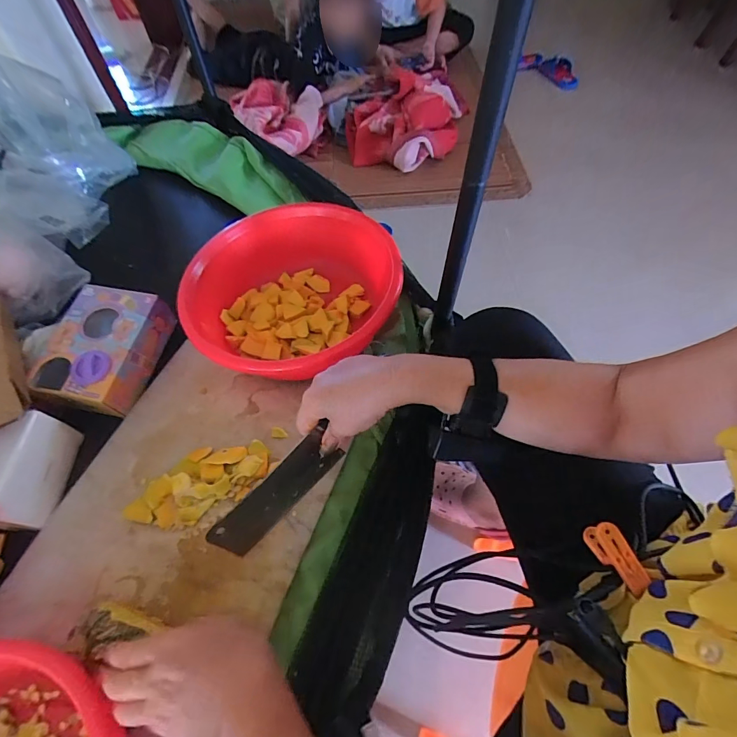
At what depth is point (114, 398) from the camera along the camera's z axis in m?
0.544

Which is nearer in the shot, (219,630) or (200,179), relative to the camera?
(219,630)

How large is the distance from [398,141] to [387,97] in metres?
0.162

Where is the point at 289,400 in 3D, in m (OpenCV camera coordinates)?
(-0.111, 0.044, 0.555)

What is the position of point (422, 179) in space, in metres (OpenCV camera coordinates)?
(0.177, -0.613, 1.284)

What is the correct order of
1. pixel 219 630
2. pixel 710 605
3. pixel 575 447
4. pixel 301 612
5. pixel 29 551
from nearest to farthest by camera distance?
pixel 710 605, pixel 219 630, pixel 575 447, pixel 301 612, pixel 29 551

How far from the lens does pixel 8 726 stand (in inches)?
15.21

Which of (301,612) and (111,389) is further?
(111,389)

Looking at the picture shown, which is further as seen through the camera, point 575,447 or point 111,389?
point 111,389

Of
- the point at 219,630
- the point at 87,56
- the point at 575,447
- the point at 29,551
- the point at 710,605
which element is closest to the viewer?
the point at 710,605

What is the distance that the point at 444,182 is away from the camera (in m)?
1.281

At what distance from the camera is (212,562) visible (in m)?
0.457

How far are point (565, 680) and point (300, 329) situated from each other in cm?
48.0

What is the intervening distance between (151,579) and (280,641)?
6.62 inches

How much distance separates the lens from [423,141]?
4.023ft

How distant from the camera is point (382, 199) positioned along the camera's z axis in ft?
4.055

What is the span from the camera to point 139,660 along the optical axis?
0.321 metres

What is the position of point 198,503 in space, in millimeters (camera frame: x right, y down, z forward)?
(-206, 163, 477)

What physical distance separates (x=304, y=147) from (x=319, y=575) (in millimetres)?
1324

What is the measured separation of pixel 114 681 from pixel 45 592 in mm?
213

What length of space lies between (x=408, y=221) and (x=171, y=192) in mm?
741

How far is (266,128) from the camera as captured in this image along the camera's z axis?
1.281 m

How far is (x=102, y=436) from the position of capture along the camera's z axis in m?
0.595
